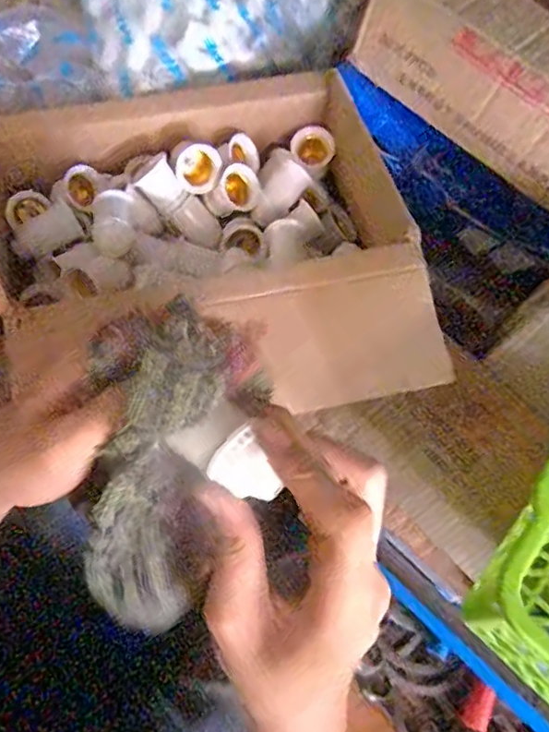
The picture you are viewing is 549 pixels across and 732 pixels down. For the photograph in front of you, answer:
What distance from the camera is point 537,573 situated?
0.37m

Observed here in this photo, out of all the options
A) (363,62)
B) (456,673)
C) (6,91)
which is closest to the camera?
(6,91)

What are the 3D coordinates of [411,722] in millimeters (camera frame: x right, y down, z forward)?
(209, 552, 867)

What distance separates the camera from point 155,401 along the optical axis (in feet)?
0.68

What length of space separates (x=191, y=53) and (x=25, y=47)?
15.3 cm

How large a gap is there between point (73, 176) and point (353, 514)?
417mm

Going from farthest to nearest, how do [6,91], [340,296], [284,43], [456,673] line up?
[456,673]
[284,43]
[6,91]
[340,296]

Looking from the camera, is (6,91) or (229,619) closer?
(229,619)

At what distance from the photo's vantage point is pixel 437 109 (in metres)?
0.52

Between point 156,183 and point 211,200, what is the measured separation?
0.06m

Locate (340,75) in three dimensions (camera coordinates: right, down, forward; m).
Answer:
(0.057, -0.262, 0.509)

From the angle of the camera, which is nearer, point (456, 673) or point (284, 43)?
point (284, 43)

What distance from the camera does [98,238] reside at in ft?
1.56

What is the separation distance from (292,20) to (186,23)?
0.13 metres

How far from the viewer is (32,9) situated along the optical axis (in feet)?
1.64

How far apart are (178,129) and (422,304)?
277mm

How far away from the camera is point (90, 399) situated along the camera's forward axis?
23.1 centimetres

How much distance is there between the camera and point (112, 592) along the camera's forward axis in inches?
10.44

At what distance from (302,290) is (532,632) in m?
0.26

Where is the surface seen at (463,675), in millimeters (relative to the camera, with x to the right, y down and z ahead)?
(285, 471, 861)

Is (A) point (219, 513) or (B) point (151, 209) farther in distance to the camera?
(B) point (151, 209)

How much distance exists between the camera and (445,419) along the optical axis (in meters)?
0.46

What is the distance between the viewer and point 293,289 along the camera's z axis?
42.3 cm
